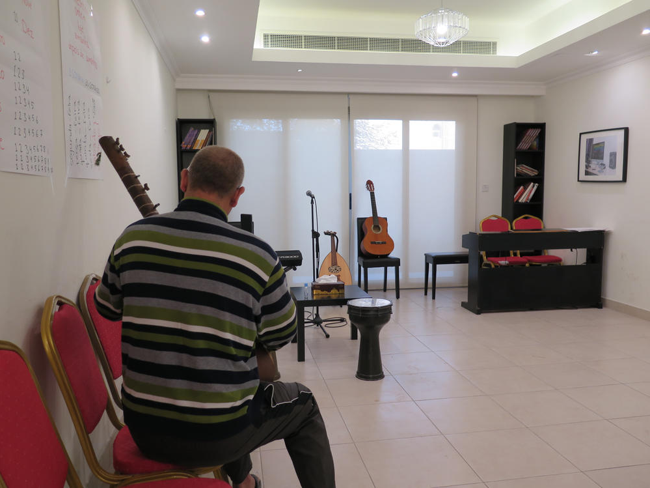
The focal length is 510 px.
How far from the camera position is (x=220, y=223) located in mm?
1461

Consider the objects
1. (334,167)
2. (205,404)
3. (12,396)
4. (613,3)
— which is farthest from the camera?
(334,167)

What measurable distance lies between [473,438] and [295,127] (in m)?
4.79

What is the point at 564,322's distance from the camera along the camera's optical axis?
504 cm

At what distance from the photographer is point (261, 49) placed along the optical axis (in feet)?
18.1

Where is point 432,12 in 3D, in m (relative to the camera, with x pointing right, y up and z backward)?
(0.96, 2.06, -4.52)

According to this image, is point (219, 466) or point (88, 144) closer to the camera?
point (219, 466)

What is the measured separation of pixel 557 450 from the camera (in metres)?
2.57

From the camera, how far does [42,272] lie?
5.51 ft

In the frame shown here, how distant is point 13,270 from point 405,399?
2443 millimetres

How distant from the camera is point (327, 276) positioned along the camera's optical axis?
4207mm

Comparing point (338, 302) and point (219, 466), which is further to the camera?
point (338, 302)

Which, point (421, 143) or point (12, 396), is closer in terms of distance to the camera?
point (12, 396)

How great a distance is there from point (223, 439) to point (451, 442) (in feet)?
5.35

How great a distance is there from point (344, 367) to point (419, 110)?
4180mm

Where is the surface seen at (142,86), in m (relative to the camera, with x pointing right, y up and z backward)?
(-1.37, 1.18, -3.81)

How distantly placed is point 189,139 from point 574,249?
471 cm

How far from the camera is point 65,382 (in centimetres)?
149

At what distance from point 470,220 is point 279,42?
344cm

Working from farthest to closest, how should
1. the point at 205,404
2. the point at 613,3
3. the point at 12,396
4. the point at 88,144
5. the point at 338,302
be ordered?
the point at 613,3
the point at 338,302
the point at 88,144
the point at 205,404
the point at 12,396

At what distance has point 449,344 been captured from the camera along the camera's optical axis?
4.38 metres

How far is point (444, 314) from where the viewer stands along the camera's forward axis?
18.0ft

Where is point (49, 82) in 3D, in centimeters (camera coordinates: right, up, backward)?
(-96, 56, -177)
